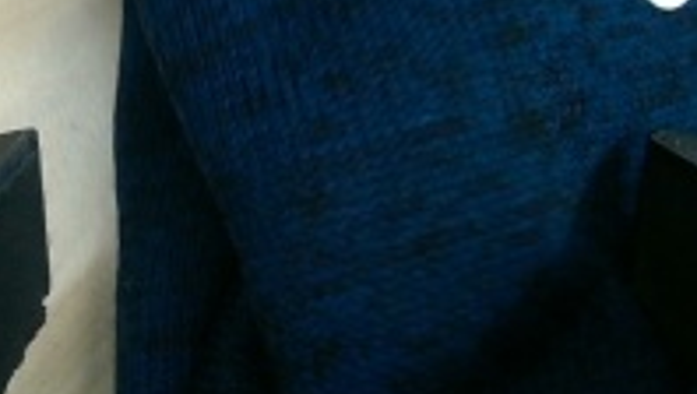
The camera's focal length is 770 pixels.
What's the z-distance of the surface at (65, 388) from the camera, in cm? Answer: About 11.5 cm.
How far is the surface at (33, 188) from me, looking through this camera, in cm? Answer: About 8.9 cm.
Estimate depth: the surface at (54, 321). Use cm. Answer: About 11.8 cm.
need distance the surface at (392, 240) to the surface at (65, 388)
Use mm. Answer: About 61 mm.
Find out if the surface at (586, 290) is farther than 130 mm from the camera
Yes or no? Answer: No.
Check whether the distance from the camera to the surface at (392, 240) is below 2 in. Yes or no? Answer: No.
